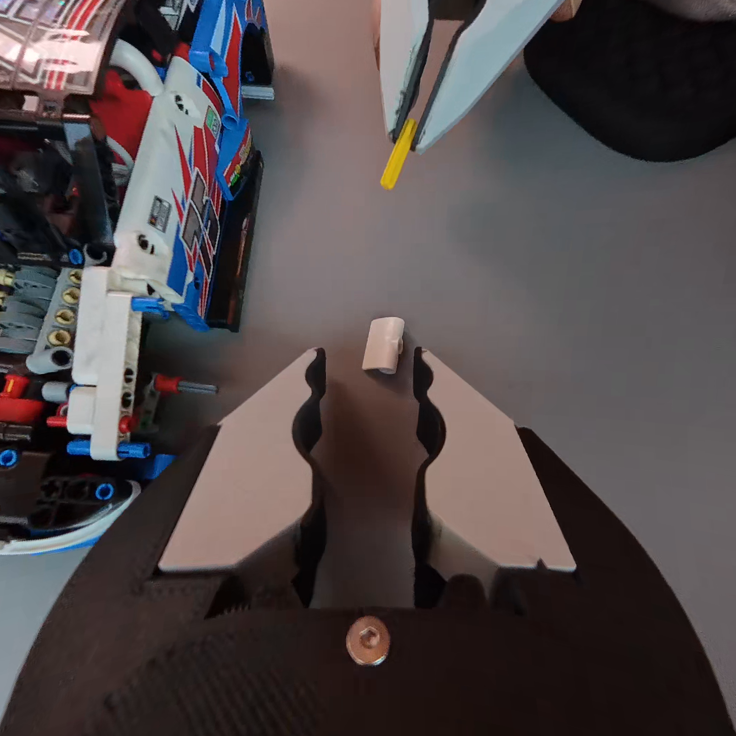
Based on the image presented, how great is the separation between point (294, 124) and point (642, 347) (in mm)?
208

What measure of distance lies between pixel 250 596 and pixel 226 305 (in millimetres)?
128

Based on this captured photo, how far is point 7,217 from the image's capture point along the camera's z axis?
10.7cm

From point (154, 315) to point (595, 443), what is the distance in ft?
0.636

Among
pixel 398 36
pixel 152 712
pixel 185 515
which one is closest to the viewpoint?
pixel 152 712

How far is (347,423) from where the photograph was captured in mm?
154

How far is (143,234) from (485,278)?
141 millimetres

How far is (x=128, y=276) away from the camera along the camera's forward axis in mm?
127

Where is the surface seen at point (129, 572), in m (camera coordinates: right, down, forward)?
(-0.040, 0.034, 0.060)

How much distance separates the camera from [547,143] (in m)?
0.208

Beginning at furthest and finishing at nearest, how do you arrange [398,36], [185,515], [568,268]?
1. [568,268]
2. [398,36]
3. [185,515]

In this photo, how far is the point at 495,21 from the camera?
11.0 centimetres

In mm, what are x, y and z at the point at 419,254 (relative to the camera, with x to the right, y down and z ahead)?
(25, -54, 182)

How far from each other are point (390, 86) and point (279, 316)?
3.70 inches

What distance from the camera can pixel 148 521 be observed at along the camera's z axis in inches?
2.71

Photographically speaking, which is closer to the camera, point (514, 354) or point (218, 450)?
point (218, 450)

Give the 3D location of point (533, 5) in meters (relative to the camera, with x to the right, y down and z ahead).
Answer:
(0.047, -0.102, 0.110)

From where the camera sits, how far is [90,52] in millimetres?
121

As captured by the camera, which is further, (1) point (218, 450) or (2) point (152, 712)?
(1) point (218, 450)

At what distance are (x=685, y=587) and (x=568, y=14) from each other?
0.670 feet

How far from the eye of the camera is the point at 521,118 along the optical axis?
21.3 centimetres

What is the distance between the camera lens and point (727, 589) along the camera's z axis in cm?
13.3

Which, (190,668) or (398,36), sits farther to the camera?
(398,36)
